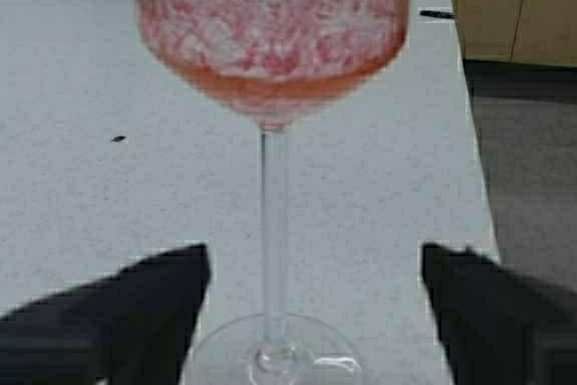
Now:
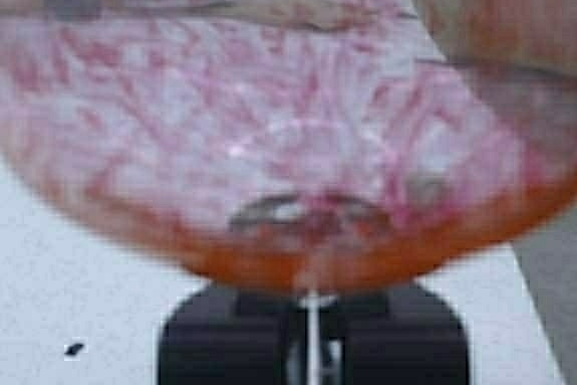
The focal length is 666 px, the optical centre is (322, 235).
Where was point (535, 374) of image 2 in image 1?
[453, 141]
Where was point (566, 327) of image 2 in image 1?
out of view
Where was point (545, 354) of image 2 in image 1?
[465, 133]
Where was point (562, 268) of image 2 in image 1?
out of view
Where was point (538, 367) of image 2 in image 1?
[456, 137]
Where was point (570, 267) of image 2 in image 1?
out of view
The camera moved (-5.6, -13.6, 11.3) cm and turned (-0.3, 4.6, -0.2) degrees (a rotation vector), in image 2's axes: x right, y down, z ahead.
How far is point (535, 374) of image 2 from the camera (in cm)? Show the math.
In image 1: (453, 141)
Lens distortion: small
With the camera's turn undone = (453, 141) rotated by (0.3, -4.6, 0.2) degrees = (399, 139)
Parallax in y = 139 - 374 = -235 px
Pixels from centre = 139 - 235 = -96 px
Depth = (focal length * move down - pixels from centre * move ahead) / parallax = (666 * (-13.6) - (-96) * 11.3) / (-235) = (-9057.6 - (-1084.8)) / (-235) = -7972.8 / (-235) = 33.9 cm
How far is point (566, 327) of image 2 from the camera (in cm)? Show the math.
In image 1: out of view, so can't triangulate
Depth: about 175.4 cm
